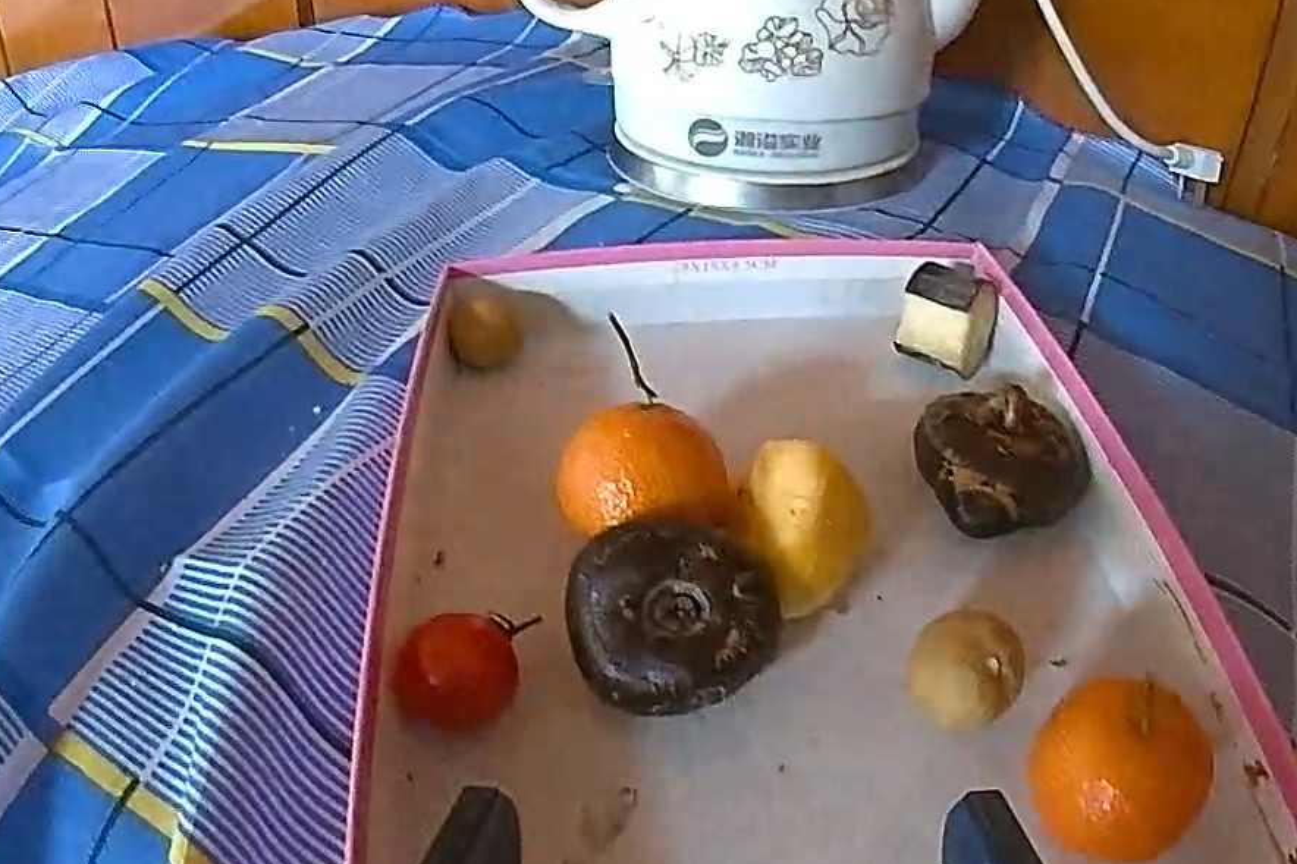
[request] Planning a pinch grasp: is the dark brown round fruit located at x=674, y=621 narrower than the 20 millimeters finger gap?
1) Yes 2) No
[reply] 2
[request] How far is the dark brown round fruit located at x=674, y=621 from me, looking through this camera?
1) 320 millimeters 2) 110 millimeters 3) 187 millimeters
[reply] 3
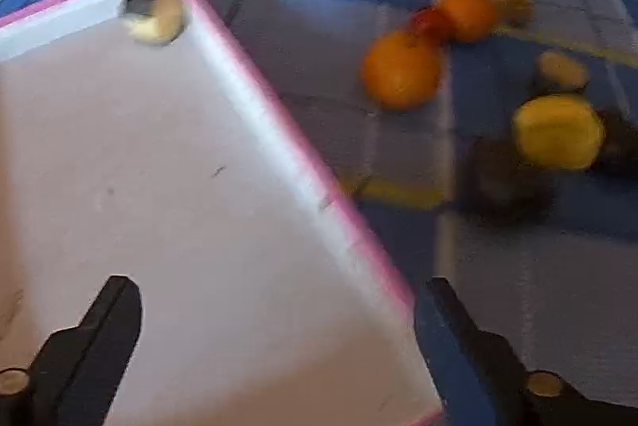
[request] Planning a pinch grasp: is the large orange located at x=401, y=70 narrower than the 20 millimeters finger gap?
1) Yes 2) No
[reply] 2
[request] How far is the pink-edged white board located at x=87, y=153 from me, looking through this camera?
1) 141 millimeters 2) 84 millimeters 3) 50 millimeters 4) 236 millimeters
[reply] 4
